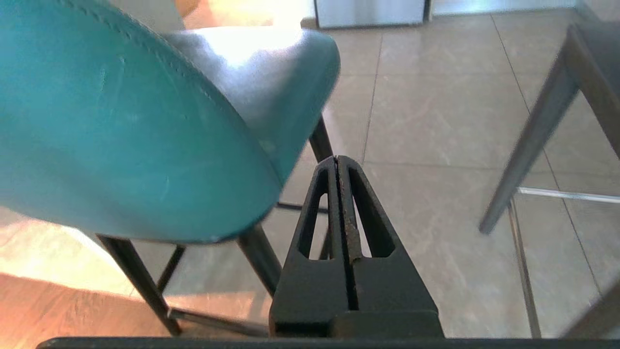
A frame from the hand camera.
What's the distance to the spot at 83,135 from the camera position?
17.8 cm
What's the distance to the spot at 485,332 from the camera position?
70.8 cm
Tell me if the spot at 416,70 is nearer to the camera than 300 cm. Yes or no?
yes
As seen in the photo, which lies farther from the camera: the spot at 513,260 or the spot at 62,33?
the spot at 513,260
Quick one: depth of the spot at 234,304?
82.6 cm
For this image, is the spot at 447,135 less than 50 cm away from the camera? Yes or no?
no
